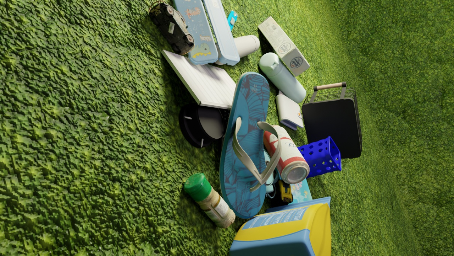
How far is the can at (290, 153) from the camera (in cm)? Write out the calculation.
Edges: (272, 125), (305, 178)
Actual span parallel to the image plane ≈ 15.2 cm
Apparent span = √((305 − 272)² + (178 − 125)²) = 62 px
Focal length ≈ 330 px
Distance = focal length × actual span / apparent span = 330 × 15.2 / 62 = 80.9 cm
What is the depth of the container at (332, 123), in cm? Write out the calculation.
Edges: (341, 81), (341, 158)
Actual span parallel to the image plane ≈ 25.8 cm
Apparent span = 158 − 81 = 77 px
Distance = focal length × actual span / apparent span = 330 × 25.8 / 77 = 110.6 cm
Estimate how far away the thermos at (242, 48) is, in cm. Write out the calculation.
Edges: (214, 62), (258, 48)
Actual span parallel to the image plane ≈ 12.1 cm
Apparent span = √((258 − 214)² + (62 − 48)²) = 46 px
Distance = focal length × actual span / apparent span = 330 × 12.1 / 46 = 86.8 cm
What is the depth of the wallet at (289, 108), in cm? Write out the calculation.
Edges: (281, 91), (287, 127)
Actual span parallel to the image plane ≈ 11.6 cm
Apparent span = √((287 − 281)² + (127 − 91)²) = 36 px
Distance = focal length × actual span / apparent span = 330 × 11.6 / 36 = 106.3 cm
